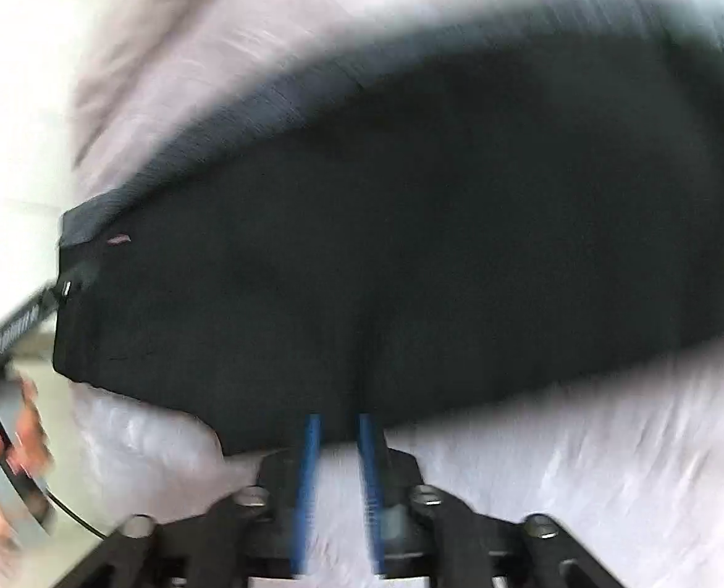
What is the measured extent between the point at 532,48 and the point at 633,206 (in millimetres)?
89

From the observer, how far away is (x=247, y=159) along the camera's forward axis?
23.0 centimetres

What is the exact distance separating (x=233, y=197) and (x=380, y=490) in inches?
7.93

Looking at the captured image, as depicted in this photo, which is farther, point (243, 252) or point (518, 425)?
point (243, 252)

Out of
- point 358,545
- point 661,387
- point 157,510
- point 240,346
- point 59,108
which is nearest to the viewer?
point 661,387

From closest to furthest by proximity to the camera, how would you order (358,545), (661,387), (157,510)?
(661,387), (358,545), (157,510)

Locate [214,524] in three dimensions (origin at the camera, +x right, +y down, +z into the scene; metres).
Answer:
(-0.029, 0.046, 0.062)

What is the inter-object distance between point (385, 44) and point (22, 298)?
115.7cm

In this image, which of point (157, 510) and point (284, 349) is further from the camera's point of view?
point (157, 510)

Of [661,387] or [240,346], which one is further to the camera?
[240,346]

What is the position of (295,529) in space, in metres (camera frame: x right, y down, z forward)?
(-0.013, 0.049, 0.068)

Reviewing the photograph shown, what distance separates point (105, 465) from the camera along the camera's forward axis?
32.4 cm

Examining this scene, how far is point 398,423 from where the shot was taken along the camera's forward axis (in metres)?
0.16

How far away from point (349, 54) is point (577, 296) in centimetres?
18.1

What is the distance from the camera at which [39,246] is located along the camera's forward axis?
834mm

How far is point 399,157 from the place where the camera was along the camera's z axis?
177 millimetres

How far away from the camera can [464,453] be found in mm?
151

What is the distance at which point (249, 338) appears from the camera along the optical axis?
20.3 cm

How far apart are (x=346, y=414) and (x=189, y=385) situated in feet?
0.37

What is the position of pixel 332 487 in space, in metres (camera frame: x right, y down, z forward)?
(-0.014, 0.097, 0.174)

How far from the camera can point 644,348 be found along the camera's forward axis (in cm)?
11.6

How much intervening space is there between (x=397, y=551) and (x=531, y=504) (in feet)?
0.36

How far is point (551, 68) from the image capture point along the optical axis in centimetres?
13.8
